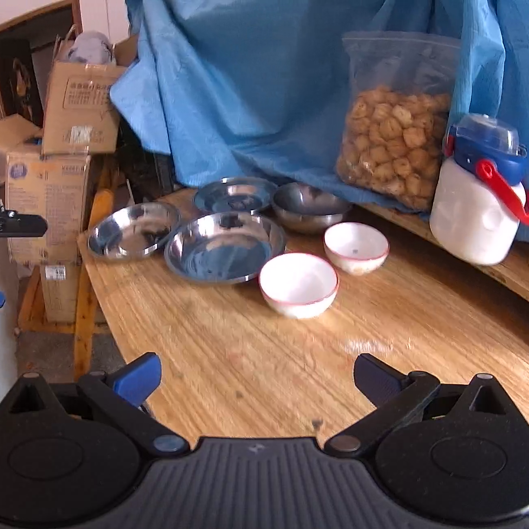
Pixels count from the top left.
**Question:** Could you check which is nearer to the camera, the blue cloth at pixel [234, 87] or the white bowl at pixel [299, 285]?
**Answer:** The white bowl

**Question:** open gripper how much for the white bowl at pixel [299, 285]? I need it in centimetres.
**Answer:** 8.5 cm

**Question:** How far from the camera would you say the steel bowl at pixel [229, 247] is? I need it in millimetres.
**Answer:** 430 mm

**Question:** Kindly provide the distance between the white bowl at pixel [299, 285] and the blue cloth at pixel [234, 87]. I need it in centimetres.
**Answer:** 43.2 cm

